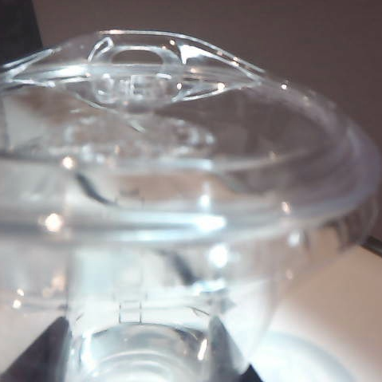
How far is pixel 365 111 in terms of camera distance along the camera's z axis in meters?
0.265

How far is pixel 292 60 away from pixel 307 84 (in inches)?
0.91

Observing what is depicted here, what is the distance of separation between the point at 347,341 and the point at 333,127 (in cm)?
15.7

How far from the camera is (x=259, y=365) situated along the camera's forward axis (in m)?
0.233

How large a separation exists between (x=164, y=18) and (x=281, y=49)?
0.560 feet

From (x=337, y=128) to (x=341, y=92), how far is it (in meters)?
0.029

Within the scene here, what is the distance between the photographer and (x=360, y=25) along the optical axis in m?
0.243

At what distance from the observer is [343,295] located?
0.277 meters

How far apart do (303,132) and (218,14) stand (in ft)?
0.447

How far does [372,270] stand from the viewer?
0.298 meters

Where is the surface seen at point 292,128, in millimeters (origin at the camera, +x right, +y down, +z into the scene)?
(88, -54, 322)

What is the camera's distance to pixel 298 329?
25.3cm

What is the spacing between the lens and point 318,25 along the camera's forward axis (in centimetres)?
26.8

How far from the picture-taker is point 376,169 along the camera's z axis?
27.9 centimetres

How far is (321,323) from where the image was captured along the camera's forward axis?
257 millimetres

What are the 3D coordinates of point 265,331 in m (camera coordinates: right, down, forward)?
(0.051, 0.097, 0.255)

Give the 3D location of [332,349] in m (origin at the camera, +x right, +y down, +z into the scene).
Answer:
(0.091, 0.102, 0.239)

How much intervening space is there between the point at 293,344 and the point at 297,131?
0.567 ft
